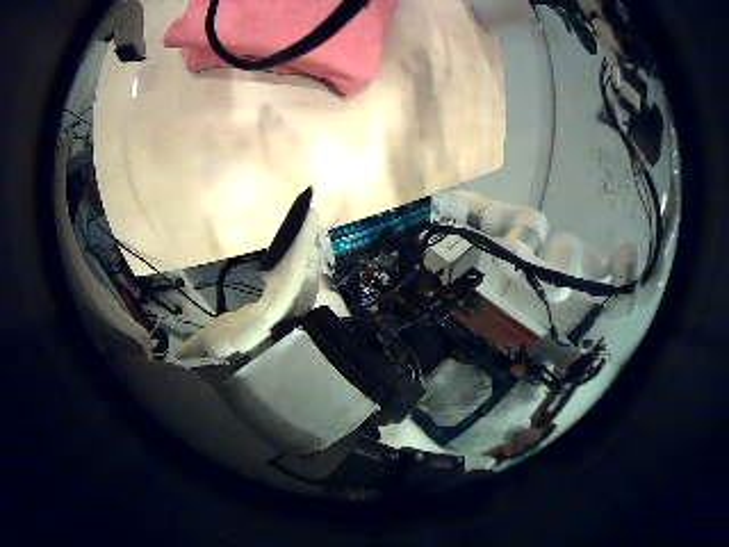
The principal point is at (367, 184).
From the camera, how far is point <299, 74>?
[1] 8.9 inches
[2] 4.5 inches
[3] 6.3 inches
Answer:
1
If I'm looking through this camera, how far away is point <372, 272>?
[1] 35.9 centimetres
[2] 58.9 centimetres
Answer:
2
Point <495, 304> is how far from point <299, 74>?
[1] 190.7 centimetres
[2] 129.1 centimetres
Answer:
1
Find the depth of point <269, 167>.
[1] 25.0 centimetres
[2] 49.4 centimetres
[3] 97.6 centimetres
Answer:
1
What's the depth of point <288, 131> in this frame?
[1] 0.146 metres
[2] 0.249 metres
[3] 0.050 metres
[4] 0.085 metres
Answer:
2
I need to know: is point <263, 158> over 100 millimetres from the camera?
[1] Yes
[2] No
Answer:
1
